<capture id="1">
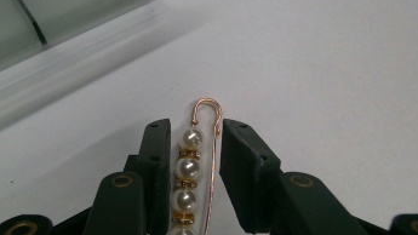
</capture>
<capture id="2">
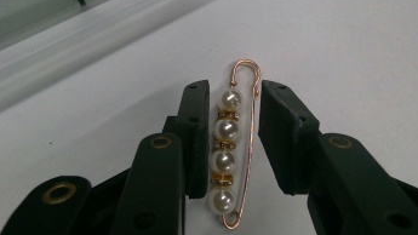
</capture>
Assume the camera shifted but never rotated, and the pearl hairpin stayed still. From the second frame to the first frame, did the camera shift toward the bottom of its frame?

no

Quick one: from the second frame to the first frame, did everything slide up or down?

down

